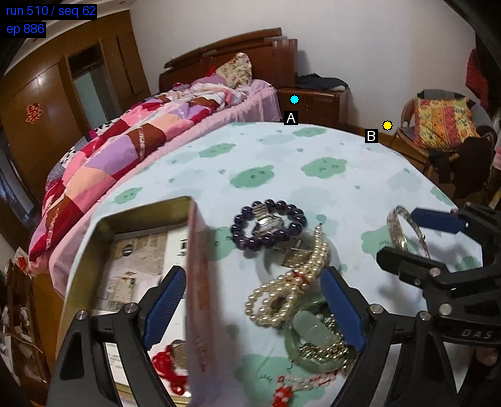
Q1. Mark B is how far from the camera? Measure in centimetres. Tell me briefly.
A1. Depth: 131.5 cm.

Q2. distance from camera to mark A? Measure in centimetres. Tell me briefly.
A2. Roughly 133.5 cm.

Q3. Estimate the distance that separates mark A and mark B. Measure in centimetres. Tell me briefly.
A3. Estimated: 92.5 cm.

